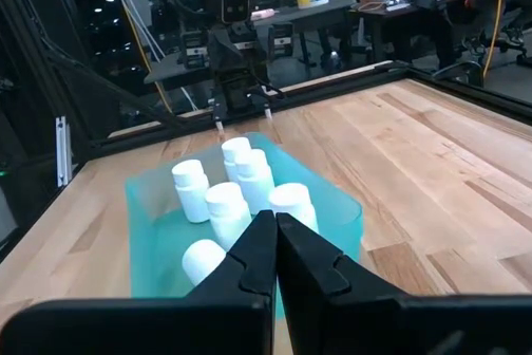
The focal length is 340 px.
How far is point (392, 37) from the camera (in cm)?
289.4
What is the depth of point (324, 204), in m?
0.30
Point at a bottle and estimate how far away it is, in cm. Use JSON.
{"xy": [192, 185], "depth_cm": 40.3}
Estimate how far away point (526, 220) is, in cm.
29.8
